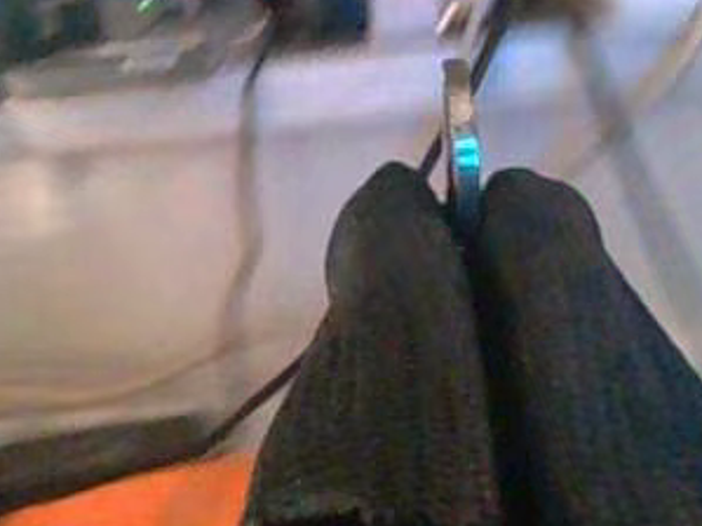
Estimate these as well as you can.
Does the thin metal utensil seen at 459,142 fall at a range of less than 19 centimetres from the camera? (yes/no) yes
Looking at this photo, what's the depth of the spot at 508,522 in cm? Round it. 7
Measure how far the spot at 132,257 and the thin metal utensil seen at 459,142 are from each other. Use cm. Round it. 48
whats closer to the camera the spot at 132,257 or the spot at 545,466 spot at 545,466
